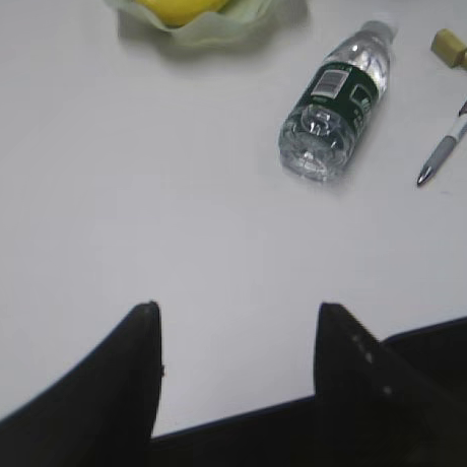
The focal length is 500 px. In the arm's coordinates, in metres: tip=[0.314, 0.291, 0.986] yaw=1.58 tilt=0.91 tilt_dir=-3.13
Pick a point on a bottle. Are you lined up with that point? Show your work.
Bottle: at (335, 107)
Where the gripper would land if lowered straight down: (233, 448)
Offset right in the picture ~ 0.078 m
Offset up in the picture ~ 0.228 m
Picture right, in the arm's axes = (cos(yaw), sin(yaw)) = (cos(1.58), sin(1.58)) = (-0.009, 1.000)
Picture up, in the arm's axes = (-sin(yaw), cos(yaw)) = (-1.000, -0.009)
Move = offset right * picture right + offset up * picture up = 0.078 * (-0.009, 1.000) + 0.228 * (-1.000, -0.009) = (-0.229, 0.076) m
Goal = tip + move = (0.314, 0.291) + (-0.229, 0.076) = (0.085, 0.367) m
Distance to move = sqrt((-0.229)**2 + 0.076**2) = 0.241 m
Lined up (within 0.02 m)? 0.241 >= 0.02, so no
